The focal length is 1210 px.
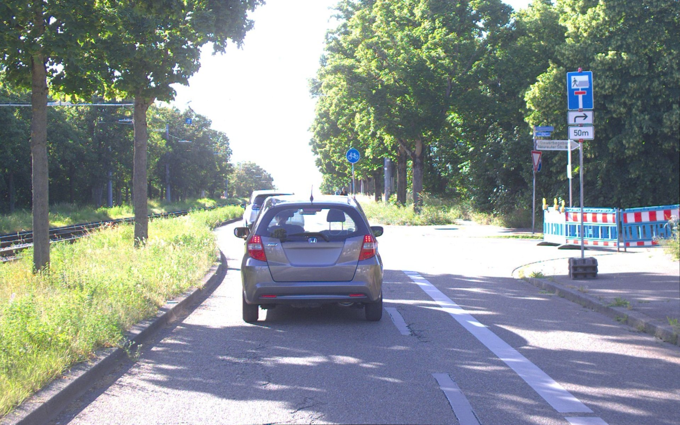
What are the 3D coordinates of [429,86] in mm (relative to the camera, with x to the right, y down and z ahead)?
(3810, -5004, 50306)

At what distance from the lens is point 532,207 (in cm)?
4838

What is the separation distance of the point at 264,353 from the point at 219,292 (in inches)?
287

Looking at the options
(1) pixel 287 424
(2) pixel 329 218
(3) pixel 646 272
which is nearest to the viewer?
(1) pixel 287 424

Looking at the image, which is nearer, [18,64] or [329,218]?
[329,218]

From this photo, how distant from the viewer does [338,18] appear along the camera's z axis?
2419 inches

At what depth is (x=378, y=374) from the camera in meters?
10.5

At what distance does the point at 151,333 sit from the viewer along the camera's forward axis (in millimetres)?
12252

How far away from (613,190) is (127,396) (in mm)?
35389

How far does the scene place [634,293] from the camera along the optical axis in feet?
58.5

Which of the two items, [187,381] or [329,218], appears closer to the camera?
[187,381]

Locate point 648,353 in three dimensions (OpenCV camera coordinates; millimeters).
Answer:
(3094, 1437, 12094)

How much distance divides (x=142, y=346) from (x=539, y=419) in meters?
4.02

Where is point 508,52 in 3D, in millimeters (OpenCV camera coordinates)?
(8273, -7494, 58968)

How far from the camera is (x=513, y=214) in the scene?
5055 centimetres

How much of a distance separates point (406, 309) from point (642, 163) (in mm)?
27997

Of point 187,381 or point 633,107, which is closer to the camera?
point 187,381

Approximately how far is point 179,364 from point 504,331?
4.40 m

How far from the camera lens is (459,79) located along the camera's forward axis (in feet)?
166

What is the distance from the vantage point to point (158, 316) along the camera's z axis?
44.6 feet

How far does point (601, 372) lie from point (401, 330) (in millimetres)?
3413

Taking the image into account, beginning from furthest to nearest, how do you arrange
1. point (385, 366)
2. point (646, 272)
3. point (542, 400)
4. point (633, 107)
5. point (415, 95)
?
point (415, 95), point (633, 107), point (646, 272), point (385, 366), point (542, 400)

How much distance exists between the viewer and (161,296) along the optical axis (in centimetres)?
1549
